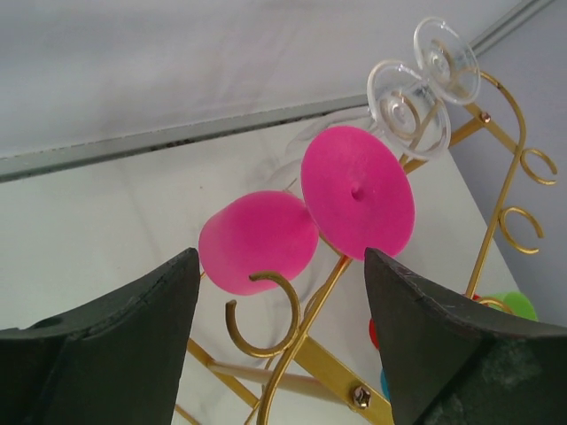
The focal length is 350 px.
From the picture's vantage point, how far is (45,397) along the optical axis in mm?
58

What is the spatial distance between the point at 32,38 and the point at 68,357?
1.054 ft

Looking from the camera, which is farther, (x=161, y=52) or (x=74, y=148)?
(x=74, y=148)

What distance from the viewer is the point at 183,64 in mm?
392

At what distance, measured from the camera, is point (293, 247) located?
0.244 meters

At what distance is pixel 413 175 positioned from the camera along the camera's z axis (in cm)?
72.1

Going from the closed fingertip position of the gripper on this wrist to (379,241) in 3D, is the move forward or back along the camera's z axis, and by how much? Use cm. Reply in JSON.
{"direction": "forward", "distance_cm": 3.1}

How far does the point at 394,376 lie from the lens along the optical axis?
0.358 ft

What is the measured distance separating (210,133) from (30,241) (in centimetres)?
28.2

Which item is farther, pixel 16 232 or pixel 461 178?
pixel 461 178

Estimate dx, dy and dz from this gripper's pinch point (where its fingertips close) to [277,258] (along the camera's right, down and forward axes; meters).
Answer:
(-0.004, 0.013, 0.093)

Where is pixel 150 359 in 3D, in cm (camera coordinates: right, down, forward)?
(-3.7, 4.0, 9.4)

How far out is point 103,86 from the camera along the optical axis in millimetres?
367

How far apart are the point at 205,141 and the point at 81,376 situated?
1.636ft

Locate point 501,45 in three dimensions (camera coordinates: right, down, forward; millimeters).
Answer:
(439, -342, 694)

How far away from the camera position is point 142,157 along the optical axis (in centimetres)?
48.1

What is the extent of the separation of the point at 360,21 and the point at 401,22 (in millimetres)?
95

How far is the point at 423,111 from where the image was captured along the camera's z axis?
23.3cm

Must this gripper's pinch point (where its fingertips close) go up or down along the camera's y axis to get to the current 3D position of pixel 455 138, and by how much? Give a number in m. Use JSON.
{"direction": "up", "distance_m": 0.082}

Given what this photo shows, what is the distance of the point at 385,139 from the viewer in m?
0.221

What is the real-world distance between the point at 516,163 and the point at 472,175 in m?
0.621

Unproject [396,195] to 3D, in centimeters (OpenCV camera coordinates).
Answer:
(6.2, -1.0, 19.3)

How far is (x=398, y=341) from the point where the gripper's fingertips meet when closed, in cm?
6.1

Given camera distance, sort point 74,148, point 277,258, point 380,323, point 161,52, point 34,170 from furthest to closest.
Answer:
point 74,148
point 34,170
point 161,52
point 277,258
point 380,323

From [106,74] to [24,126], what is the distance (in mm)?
114

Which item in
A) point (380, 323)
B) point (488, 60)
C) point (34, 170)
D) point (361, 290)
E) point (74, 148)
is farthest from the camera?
point (488, 60)

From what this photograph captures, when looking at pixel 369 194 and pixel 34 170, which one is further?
pixel 34 170
